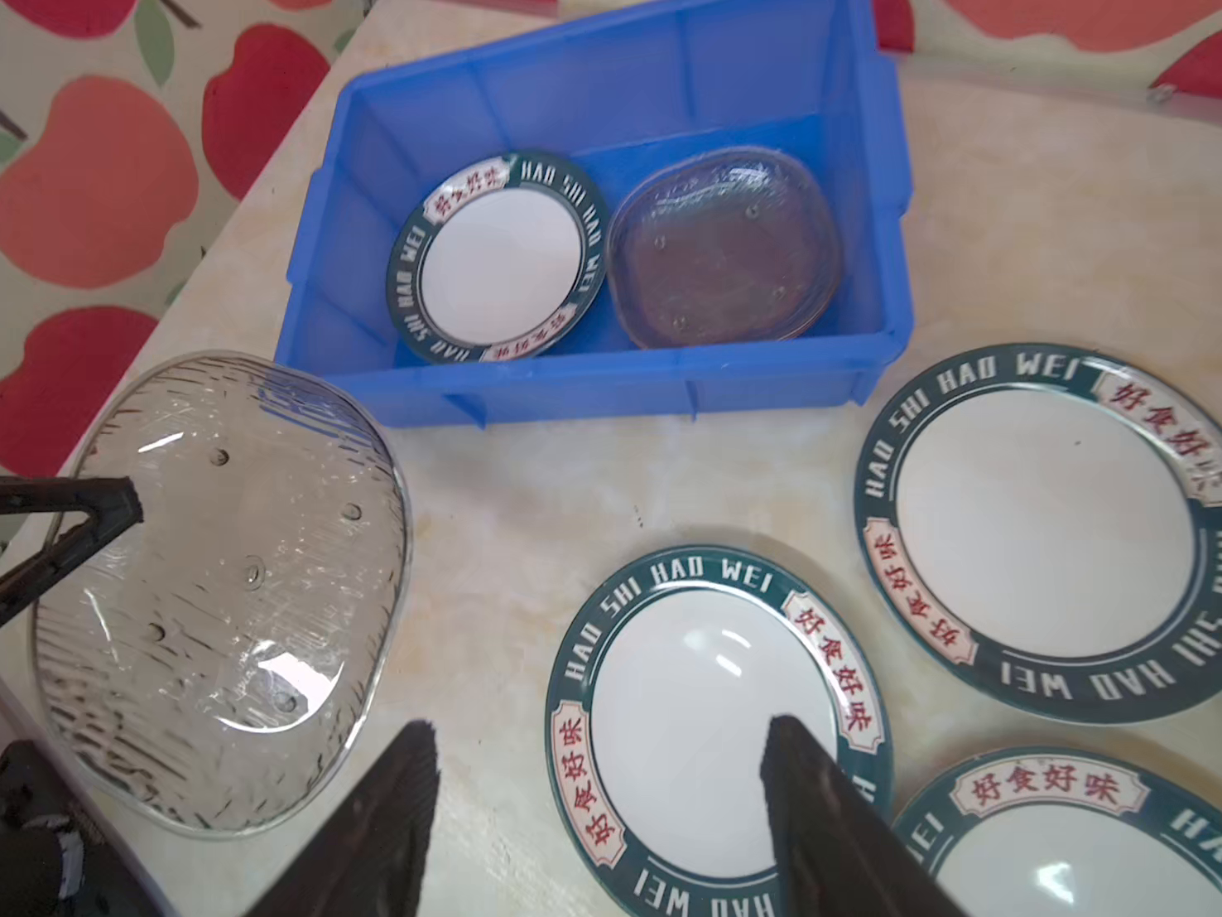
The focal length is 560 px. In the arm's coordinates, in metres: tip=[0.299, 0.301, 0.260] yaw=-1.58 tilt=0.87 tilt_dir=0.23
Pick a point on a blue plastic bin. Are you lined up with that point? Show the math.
Blue plastic bin: pixel (747, 62)
Going straight down, the gripper lands at: (711, 689)
Error right in the picture ~ 0.059 m
Error up in the picture ~ 0.366 m
Picture right, in the arm's axes = (cos(yaw), sin(yaw)) = (cos(-1.58), sin(-1.58)) = (-0.009, -1.000)
Picture up, in the arm's axes = (-sin(yaw), cos(yaw)) = (1.000, -0.009)
Move = error right * picture right + error up * picture up = 0.059 * (-0.009, -1.000) + 0.366 * (1.000, -0.009) = (0.365, -0.062) m
Goal = tip + move = (0.299, 0.301) + (0.365, -0.062) = (0.664, 0.239) m
Length of the move = sqrt(0.365**2 + (-0.062)**2) = 0.370 m
Lined up (within 0.02 m)? 0.370 >= 0.02, so no
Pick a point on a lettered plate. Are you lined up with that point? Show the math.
Lettered plate: pixel (1072, 849)
Going straight down, the gripper lands at: (711, 689)
Error right in the picture ~ 0.158 m
Error up in the picture ~ -0.064 m
Picture right, in the arm's axes = (cos(yaw), sin(yaw)) = (cos(-1.58), sin(-1.58)) = (-0.009, -1.000)
Picture up, in the arm's axes = (-sin(yaw), cos(yaw)) = (1.000, -0.009)
Move = error right * picture right + error up * picture up = 0.158 * (-0.009, -1.000) + (-0.064) * (1.000, -0.009) = (-0.065, -0.157) m
Goal = tip + move = (0.299, 0.301) + (-0.065, -0.157) = (0.234, 0.144) m
Length of the move = sqrt((-0.065)**2 + (-0.157)**2) = 0.170 m
Lined up (within 0.02 m)? 0.170 >= 0.02, so no
